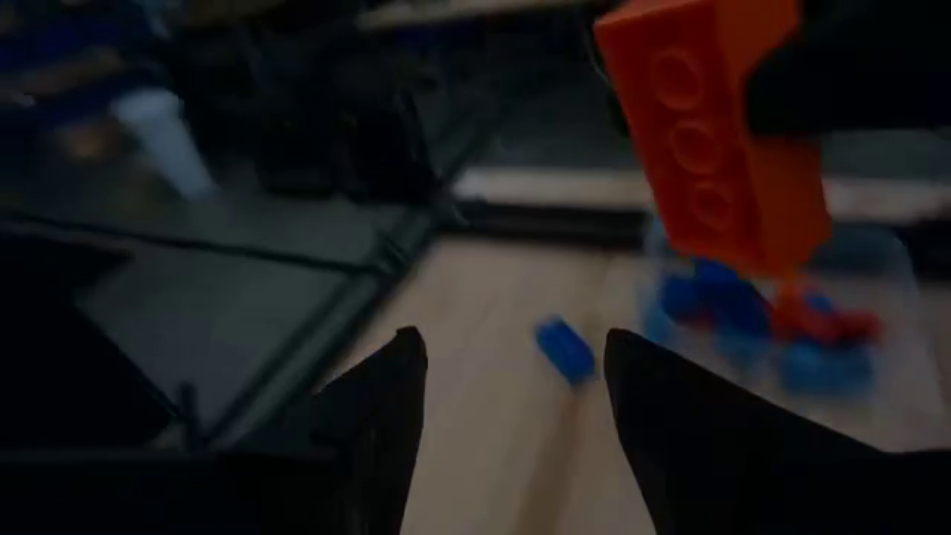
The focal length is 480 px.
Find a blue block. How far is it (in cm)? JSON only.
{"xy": [562, 347], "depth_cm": 46.1}
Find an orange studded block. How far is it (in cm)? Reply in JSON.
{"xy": [734, 183], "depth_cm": 10.0}
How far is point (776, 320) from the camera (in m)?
0.41
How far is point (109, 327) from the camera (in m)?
2.23
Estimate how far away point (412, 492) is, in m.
0.40
